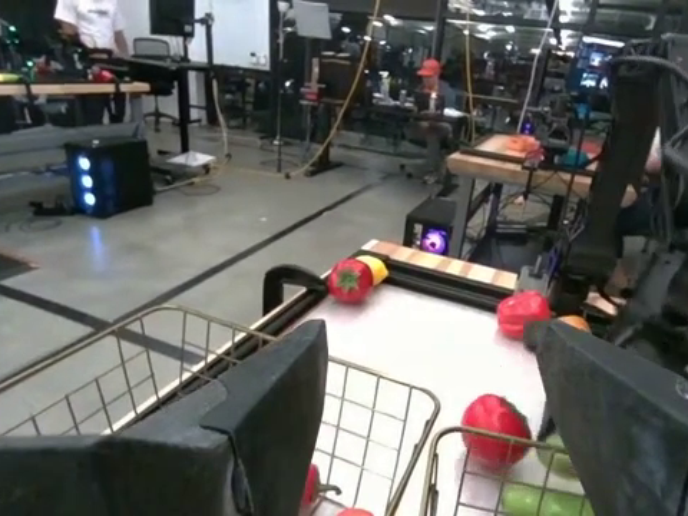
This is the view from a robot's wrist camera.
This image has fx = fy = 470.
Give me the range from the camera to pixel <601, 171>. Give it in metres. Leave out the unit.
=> 0.579
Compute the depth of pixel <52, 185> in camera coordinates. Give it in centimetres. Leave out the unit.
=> 348.2
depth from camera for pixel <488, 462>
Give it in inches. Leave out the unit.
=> 17.7
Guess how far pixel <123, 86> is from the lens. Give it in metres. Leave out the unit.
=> 3.462
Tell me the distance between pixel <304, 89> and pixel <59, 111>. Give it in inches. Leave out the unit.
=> 80.8
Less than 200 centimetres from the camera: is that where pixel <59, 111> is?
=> no
